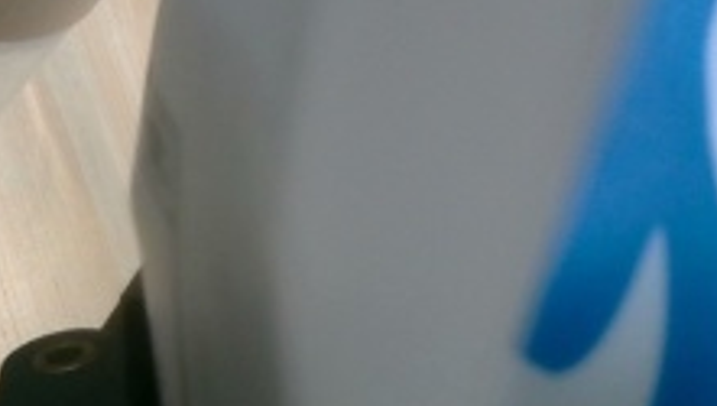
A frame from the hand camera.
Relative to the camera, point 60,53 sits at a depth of 8.9 inches.
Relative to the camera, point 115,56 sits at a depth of 9.6 inches.
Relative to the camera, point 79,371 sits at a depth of 3.0 inches.
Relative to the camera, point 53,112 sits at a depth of 8.3 inches.
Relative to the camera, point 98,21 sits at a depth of 9.8 inches.
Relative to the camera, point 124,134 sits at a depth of 9.0 inches.
